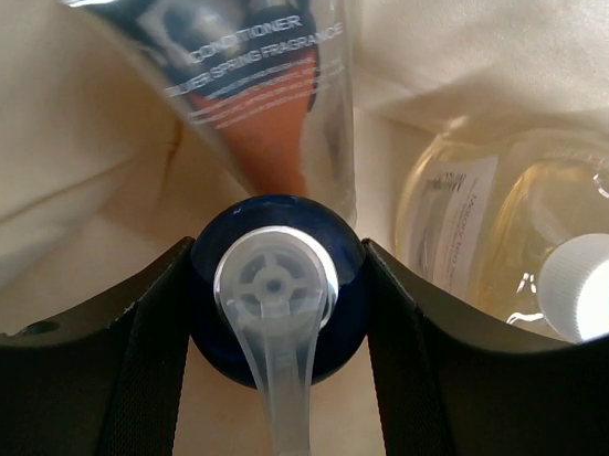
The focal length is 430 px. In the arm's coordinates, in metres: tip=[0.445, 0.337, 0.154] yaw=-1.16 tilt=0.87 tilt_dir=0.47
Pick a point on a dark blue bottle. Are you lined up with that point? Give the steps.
Dark blue bottle: at (217, 347)
Spot straight below the gripper: (279, 243)
Offset right in the picture ≈ -0.014 m
Offset up in the picture ≈ -0.024 m
Picture right, in the arm's axes = (cos(yaw), sin(yaw)) = (cos(-1.16), sin(-1.16)) = (0.399, -0.917)
Picture up, in the arm's axes = (-sin(yaw), cos(yaw)) = (0.917, 0.399)
Move = offset right · picture right + offset up · picture up = -0.014 · (0.399, -0.917) + (-0.024) · (0.917, 0.399) = (-0.028, 0.003) m
Target = tip + move = (0.445, 0.337) + (-0.028, 0.003) = (0.417, 0.340) m
Length of the move = √((-0.028)² + 0.003²) = 0.028 m
Lined up (within 0.02 m)? 0.028 ≥ 0.02, so no
